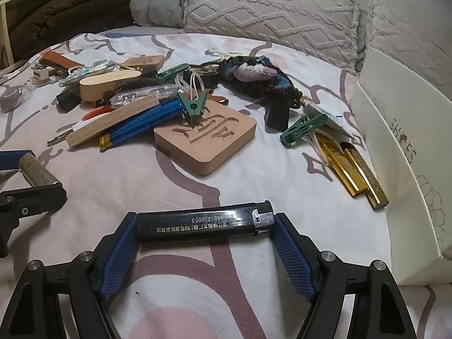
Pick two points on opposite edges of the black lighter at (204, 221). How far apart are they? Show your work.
Real size ≈ 1.8 cm
Opposite edges: (203, 208), (206, 240)
Size in the image = √((206 − 203)² + (240 − 208)²) = 32 px
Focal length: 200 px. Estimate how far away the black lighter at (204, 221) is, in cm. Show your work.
Distance = focal length × real size / size in the image = 200 × 1.8 / 32 = 11.2 cm
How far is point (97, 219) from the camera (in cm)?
11.1
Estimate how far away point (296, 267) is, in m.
0.074
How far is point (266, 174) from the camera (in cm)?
14.8
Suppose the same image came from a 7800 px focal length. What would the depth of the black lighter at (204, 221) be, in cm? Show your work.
Distance = focal length × real size / size in the image = 7800 × 1.8 / 32 = 438.8 cm
